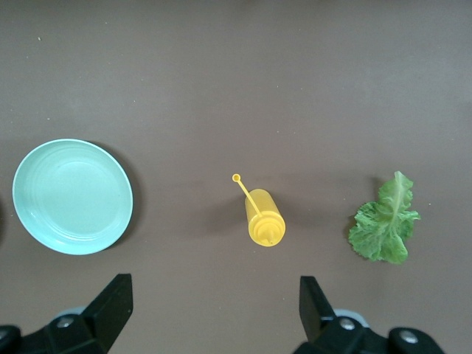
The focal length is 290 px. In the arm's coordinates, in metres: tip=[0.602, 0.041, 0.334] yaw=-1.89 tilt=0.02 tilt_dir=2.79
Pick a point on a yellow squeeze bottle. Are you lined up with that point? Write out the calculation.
Yellow squeeze bottle: at (266, 221)
Going straight down, the gripper lands at: (229, 186)
Gap right in the image ≈ 0.048 m
Gap up in the image ≈ -0.020 m
Image right, in the arm's axes = (cos(yaw), sin(yaw)) = (cos(-1.89), sin(-1.89)) = (-0.314, -0.949)
Image up, in the arm's axes = (-sin(yaw), cos(yaw)) = (0.949, -0.314)
Move = gap right × image right + gap up × image up = 0.048 × (-0.314, -0.949) + (-0.020) × (0.949, -0.314) = (-0.034, -0.039) m
New position = tip + move = (0.602, 0.041) + (-0.034, -0.039) = (0.568, 0.002) m
Length of the move = √((-0.034)² + (-0.039)²) = 0.052 m
Lined up (within 0.02 m)? 0.052 ≥ 0.02, so no
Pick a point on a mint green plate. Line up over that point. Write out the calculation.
Mint green plate: at (72, 195)
Going straight down, the gripper lands at: (229, 186)
Gap right in the image ≈ -0.273 m
Gap up in the image ≈ -0.011 m
Image right, in the arm's axes = (cos(yaw), sin(yaw)) = (cos(-1.89), sin(-1.89)) = (-0.314, -0.949)
Image up, in the arm's axes = (-sin(yaw), cos(yaw)) = (0.949, -0.314)
Move = gap right × image right + gap up × image up = -0.273 × (-0.314, -0.949) + (-0.011) × (0.949, -0.314) = (0.075, 0.263) m
New position = tip + move = (0.602, 0.041) + (0.075, 0.263) = (0.677, 0.304) m
Length of the move = √(0.075² + 0.263²) = 0.273 m
Already lined up (within 0.02 m)? 0.273 ≥ 0.02, so no
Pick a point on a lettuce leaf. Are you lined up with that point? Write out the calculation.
Lettuce leaf: at (384, 226)
Going straight down, the gripper lands at: (229, 186)
Gap right in the image ≈ 0.266 m
Gap up in the image ≈ -0.070 m
Image right, in the arm's axes = (cos(yaw), sin(yaw)) = (cos(-1.89), sin(-1.89)) = (-0.314, -0.949)
Image up, in the arm's axes = (-sin(yaw), cos(yaw)) = (0.949, -0.314)
Move = gap right × image right + gap up × image up = 0.266 × (-0.314, -0.949) + (-0.070) × (0.949, -0.314) = (-0.150, -0.230) m
New position = tip + move = (0.602, 0.041) + (-0.150, -0.230) = (0.452, -0.189) m
Length of the move = √((-0.150)² + (-0.230)²) = 0.275 m
Lined up (within 0.02 m)? 0.275 ≥ 0.02, so no
